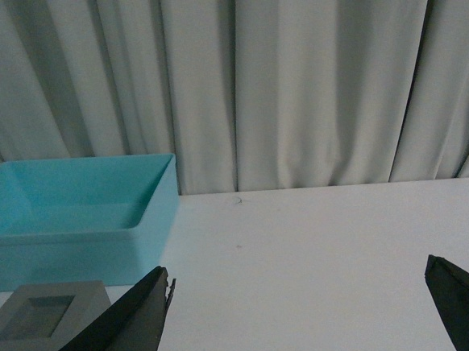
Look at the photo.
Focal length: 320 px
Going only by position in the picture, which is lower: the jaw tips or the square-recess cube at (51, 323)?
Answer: The square-recess cube at (51, 323)
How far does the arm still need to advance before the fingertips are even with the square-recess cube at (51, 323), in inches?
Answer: 5.5 inches
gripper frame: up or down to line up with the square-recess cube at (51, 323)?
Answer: Down
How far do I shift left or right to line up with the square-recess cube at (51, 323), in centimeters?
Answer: Left by 22.1 centimeters
